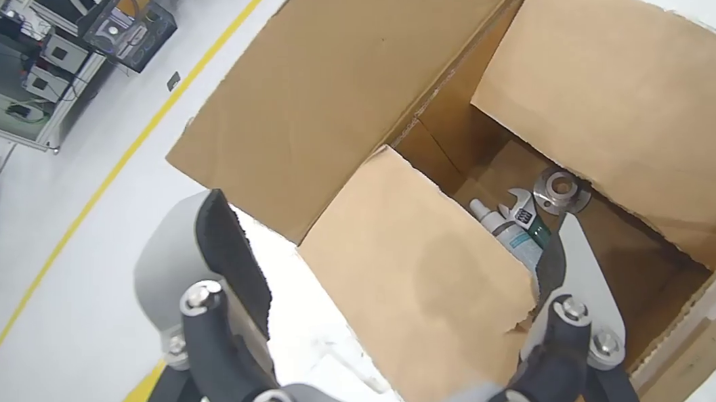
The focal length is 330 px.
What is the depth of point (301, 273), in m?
0.469
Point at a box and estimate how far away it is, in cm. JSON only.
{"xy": [429, 66], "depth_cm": 25.4}
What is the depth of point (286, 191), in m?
0.267
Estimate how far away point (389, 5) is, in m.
0.232
